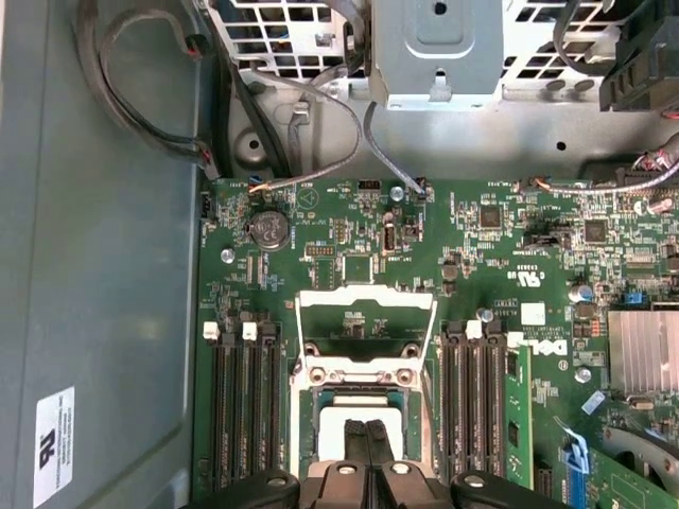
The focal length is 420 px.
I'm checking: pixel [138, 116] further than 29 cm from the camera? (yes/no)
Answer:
No
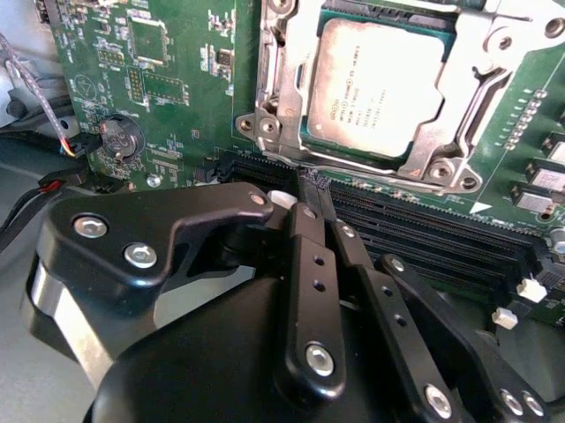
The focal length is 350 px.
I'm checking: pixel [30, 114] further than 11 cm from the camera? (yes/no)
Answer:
Yes
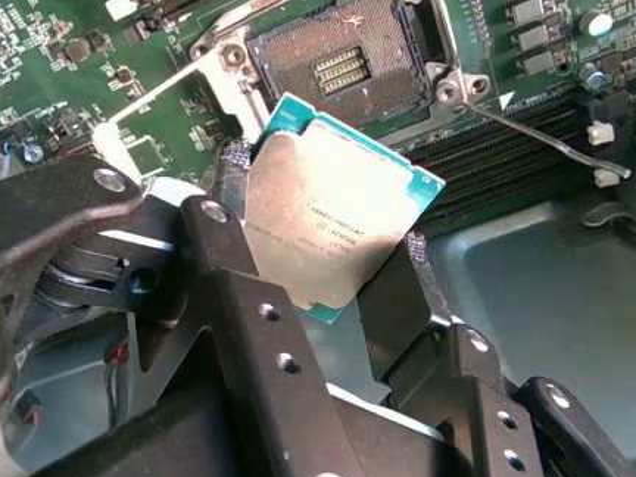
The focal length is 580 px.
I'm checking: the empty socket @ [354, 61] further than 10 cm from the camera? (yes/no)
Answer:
Yes
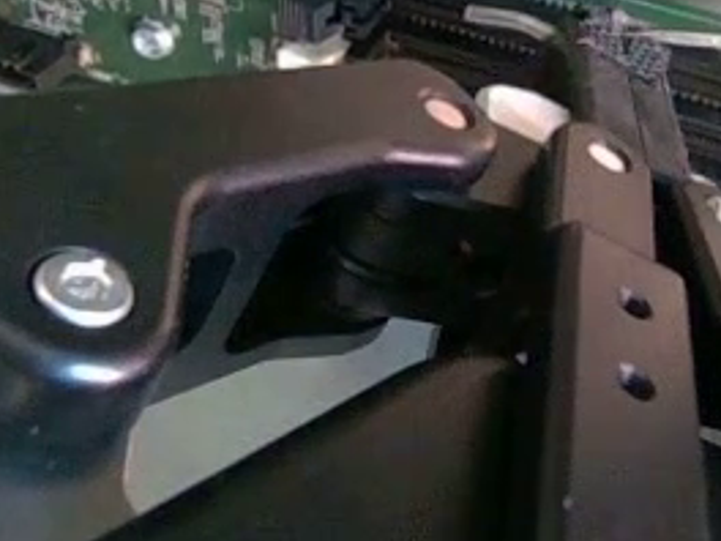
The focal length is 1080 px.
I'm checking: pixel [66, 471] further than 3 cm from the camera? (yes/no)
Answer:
Yes
